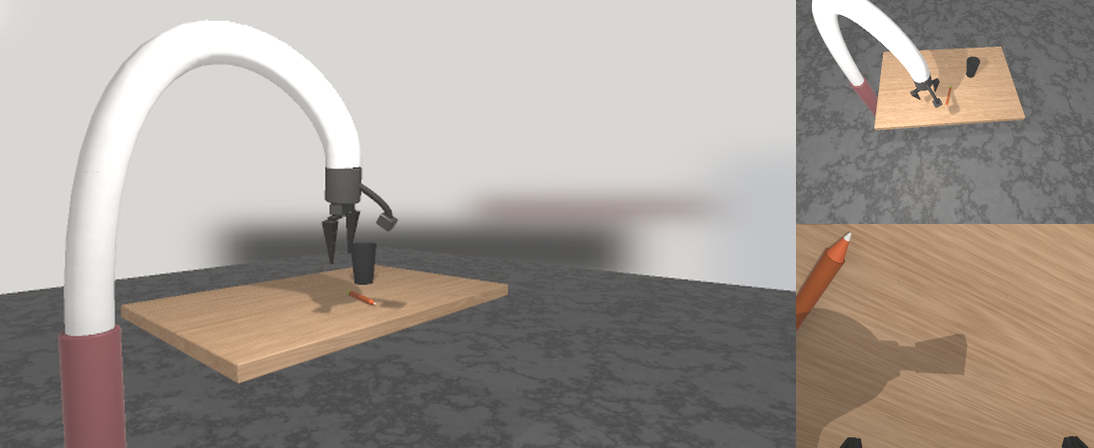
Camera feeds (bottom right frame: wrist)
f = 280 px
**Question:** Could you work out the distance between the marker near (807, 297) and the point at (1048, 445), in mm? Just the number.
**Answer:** 260

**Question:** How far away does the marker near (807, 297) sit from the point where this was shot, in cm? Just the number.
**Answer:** 20.2

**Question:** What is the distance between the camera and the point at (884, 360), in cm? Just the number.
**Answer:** 24.7

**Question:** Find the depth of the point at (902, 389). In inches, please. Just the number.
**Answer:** 10.5

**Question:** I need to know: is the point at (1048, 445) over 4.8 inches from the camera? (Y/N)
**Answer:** Y

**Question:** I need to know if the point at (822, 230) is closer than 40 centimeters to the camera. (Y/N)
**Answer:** Y

